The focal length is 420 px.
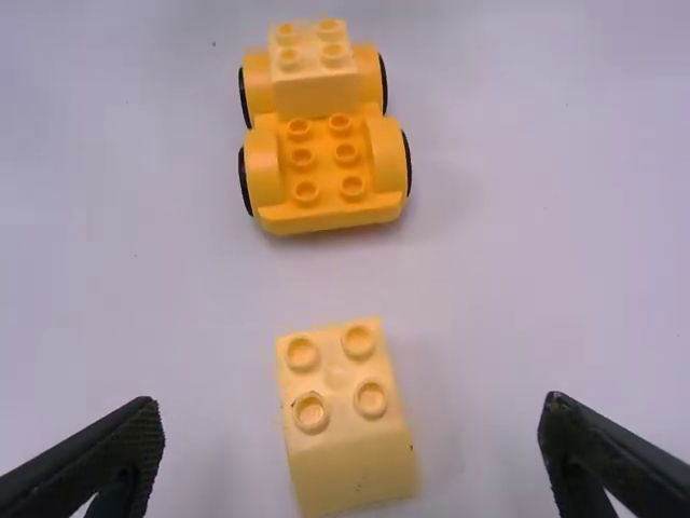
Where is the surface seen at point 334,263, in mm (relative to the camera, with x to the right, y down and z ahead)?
(-4, 0, 158)

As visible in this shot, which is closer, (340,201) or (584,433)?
(584,433)

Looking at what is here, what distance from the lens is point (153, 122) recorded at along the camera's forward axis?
0.199 meters

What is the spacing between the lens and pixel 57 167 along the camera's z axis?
7.29 inches

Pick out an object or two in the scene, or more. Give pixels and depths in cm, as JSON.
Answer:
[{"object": "loose brick", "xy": [342, 416], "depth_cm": 11.1}]

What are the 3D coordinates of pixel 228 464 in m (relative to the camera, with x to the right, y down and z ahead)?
(-0.035, 0.059, 0.124)

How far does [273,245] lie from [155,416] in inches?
3.21

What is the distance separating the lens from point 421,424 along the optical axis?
12.9cm

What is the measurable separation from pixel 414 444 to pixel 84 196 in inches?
6.39

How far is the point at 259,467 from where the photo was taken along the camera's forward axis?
0.406 ft

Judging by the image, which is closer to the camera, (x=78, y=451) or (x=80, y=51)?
(x=78, y=451)

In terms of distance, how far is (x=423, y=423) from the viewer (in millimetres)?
129

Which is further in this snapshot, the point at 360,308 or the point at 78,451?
the point at 360,308

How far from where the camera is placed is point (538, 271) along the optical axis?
15.5cm

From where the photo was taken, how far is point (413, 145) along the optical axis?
0.619ft

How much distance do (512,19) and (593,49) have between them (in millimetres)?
47

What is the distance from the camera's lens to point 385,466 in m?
0.109

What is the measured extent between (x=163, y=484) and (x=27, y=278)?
0.095 m
